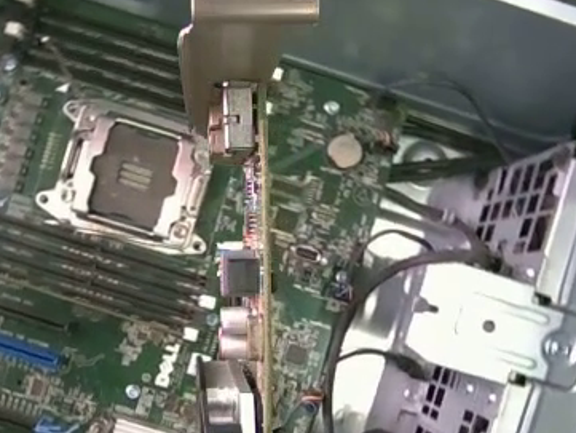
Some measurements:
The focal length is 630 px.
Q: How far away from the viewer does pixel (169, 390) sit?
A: 36.2 cm.
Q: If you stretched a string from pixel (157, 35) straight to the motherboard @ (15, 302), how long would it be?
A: 18.1 cm.
